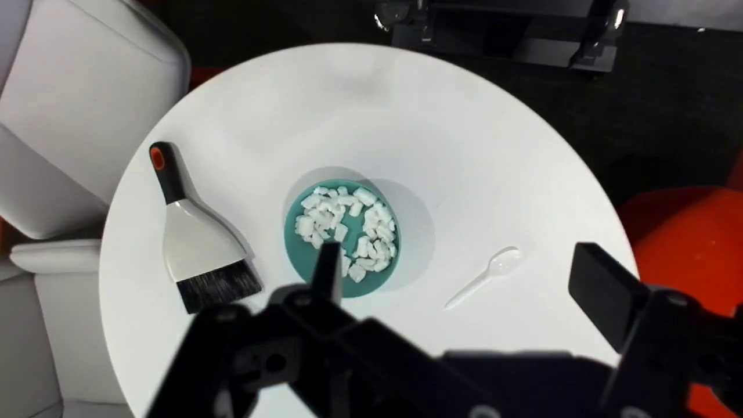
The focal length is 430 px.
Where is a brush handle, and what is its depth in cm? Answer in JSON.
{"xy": [161, 148], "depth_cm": 67.7}
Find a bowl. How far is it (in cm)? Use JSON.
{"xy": [303, 253], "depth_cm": 68.0}
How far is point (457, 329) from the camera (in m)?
0.662
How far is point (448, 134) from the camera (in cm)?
60.7
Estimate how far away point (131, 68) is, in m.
1.035
